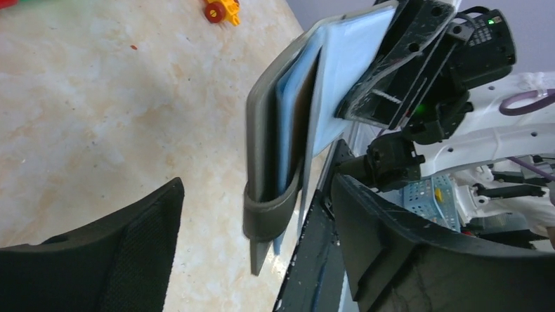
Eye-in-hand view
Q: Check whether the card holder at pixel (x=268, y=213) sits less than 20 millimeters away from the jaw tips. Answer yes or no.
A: no
